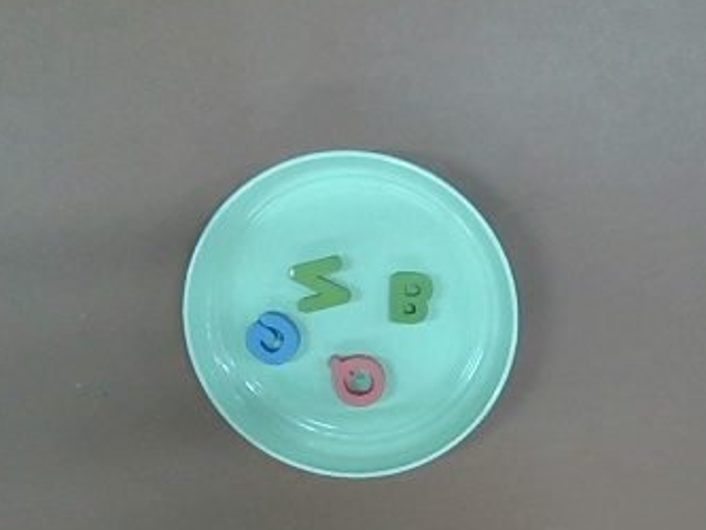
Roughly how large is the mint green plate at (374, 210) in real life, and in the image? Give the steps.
Physical size ~ 19.5 cm
Edges: (185, 313), (516, 313)
Size in the image = 516 - 185 = 331 px
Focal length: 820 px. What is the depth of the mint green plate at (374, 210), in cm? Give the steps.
Depth = focal length * physical size / size in the image = 820 * 19.5 / 331 = 48.3 cm
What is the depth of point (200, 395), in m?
0.522
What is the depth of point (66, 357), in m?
0.515
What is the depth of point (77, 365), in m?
0.516
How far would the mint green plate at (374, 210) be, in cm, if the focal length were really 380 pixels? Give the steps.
Depth = focal length * physical size / size in the image = 380 * 19.5 / 331 = 22.4 cm
